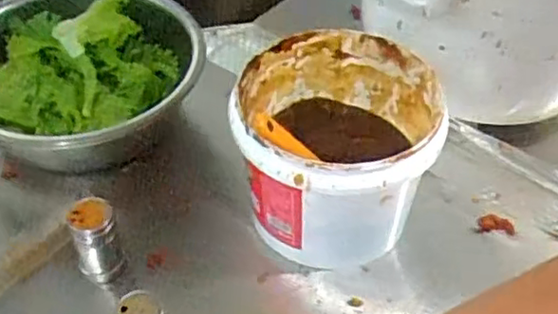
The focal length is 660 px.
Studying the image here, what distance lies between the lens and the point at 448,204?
69.5 cm

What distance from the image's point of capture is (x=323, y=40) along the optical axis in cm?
64.7

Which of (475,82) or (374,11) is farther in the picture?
(374,11)

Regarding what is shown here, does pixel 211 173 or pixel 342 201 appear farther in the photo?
pixel 211 173

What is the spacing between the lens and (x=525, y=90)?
2.314 ft

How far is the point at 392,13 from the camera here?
2.331ft

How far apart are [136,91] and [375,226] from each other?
322mm

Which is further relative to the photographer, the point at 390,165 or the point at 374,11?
the point at 374,11

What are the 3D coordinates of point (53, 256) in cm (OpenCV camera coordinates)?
(-21.5, 9.5, 63.3)

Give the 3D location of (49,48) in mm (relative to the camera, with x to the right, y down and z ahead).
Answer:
(-255, -120, 733)

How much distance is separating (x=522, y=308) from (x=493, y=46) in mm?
370

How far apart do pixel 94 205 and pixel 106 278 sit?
8.7cm

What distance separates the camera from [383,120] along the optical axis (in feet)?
2.25

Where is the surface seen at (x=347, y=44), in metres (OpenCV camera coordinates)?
(0.068, -0.111, 0.646)

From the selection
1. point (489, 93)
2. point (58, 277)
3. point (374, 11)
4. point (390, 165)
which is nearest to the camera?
point (390, 165)

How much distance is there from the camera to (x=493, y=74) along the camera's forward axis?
0.69 meters

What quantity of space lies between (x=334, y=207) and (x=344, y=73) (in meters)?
0.18

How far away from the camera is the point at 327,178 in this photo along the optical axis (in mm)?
526

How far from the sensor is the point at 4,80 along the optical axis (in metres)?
0.73

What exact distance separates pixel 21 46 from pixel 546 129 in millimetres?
608

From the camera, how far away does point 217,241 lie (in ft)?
2.20

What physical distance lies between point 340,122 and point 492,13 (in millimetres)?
181

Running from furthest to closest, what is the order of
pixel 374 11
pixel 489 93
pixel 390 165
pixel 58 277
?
pixel 374 11
pixel 489 93
pixel 58 277
pixel 390 165
